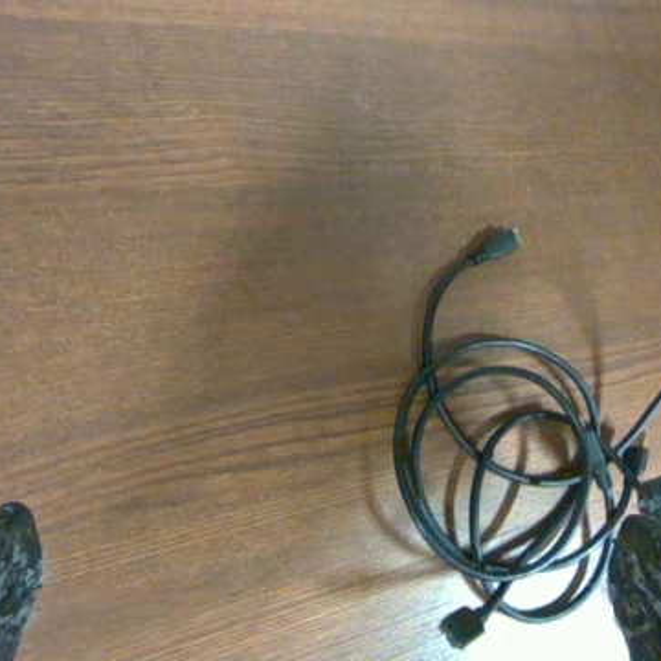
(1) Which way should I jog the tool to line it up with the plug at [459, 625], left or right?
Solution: right
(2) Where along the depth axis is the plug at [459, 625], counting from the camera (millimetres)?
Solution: 283
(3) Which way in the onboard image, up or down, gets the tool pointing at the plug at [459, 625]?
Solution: down
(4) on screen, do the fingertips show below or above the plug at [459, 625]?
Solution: above
